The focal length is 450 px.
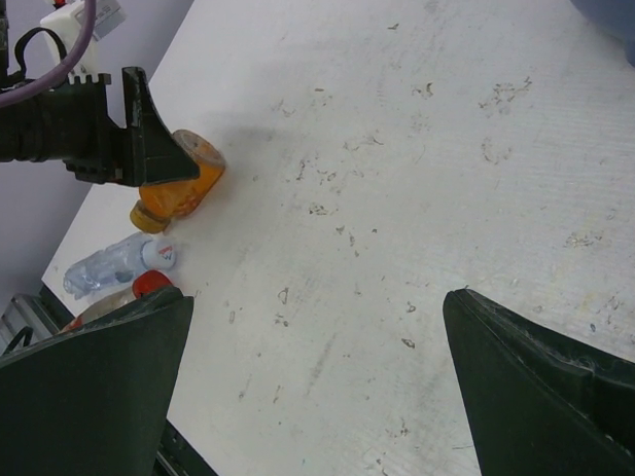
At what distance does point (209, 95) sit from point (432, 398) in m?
0.472

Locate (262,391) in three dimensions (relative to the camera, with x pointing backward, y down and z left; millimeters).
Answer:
(-351, 120, 43)

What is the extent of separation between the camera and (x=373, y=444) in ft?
0.925

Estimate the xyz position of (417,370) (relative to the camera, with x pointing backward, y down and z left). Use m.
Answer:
(-0.283, 0.085, -0.064)

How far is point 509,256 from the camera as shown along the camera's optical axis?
27.6 cm

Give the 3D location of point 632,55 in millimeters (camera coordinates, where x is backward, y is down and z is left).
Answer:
(-267, -112, -192)

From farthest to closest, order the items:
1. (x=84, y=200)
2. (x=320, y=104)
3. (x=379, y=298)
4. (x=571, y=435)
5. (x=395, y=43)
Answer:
(x=84, y=200)
(x=320, y=104)
(x=395, y=43)
(x=379, y=298)
(x=571, y=435)

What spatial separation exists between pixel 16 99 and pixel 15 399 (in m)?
0.320

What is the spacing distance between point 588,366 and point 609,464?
0.062ft

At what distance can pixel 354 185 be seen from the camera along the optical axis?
1.231 feet

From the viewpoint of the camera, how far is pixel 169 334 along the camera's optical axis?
0.432 ft

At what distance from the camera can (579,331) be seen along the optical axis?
0.238m

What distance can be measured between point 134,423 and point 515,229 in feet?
0.812

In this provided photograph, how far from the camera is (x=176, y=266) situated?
0.482 metres

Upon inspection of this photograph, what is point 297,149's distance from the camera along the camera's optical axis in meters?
0.437

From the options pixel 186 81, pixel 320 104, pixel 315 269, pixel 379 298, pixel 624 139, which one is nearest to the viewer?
pixel 624 139

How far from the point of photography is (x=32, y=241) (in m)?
0.694

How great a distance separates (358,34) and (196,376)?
36.6cm

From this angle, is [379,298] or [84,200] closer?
[379,298]

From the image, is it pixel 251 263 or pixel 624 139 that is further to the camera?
pixel 251 263

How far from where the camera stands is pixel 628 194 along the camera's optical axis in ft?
0.818
